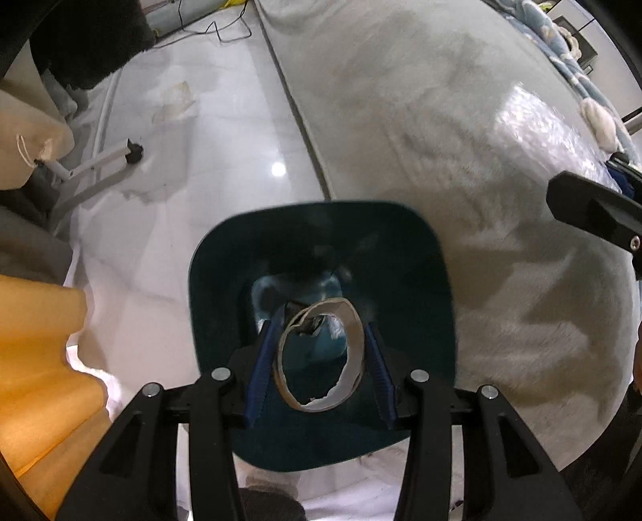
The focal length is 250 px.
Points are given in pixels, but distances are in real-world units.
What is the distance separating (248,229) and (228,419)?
0.151 m

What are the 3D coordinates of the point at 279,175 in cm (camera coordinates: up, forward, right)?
(18.9, 48.9, -8.3)

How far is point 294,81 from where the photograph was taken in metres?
0.390

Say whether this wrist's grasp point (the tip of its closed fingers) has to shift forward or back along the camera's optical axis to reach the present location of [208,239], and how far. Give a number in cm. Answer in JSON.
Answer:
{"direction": "forward", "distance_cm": 3.9}

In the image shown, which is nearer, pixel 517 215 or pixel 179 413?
pixel 179 413

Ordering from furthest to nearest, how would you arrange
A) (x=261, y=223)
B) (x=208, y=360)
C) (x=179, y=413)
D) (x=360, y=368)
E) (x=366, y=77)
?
(x=366, y=77)
(x=261, y=223)
(x=208, y=360)
(x=360, y=368)
(x=179, y=413)

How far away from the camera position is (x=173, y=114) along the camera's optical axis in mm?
459

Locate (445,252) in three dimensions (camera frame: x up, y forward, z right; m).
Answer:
(0.012, 0.201, 0.114)

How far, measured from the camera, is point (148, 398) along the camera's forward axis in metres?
0.057

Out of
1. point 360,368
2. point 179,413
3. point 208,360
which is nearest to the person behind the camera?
point 179,413

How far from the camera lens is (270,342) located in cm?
10.4

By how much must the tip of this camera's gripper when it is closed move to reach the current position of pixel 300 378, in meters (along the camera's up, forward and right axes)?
(-0.169, 0.279, -0.033)

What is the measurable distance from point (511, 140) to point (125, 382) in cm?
68.3

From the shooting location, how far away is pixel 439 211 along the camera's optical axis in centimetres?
19.1

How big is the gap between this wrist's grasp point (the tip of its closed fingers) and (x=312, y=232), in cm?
10.2

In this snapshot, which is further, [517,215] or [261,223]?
[261,223]

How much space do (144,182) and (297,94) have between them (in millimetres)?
379

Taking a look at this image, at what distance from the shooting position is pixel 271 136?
500 millimetres

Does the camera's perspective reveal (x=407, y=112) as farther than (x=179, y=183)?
No

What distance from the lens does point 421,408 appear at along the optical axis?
6.1 cm

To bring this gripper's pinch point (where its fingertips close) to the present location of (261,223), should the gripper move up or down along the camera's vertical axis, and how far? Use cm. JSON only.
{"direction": "up", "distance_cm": 6.9}

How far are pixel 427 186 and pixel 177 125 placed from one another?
584 mm

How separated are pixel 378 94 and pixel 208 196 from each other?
382mm

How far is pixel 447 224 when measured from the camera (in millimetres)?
189

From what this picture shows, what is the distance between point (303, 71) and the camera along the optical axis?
34.2cm

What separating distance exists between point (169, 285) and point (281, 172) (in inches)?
12.79

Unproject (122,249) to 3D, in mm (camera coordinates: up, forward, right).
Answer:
(35, 396, -413)
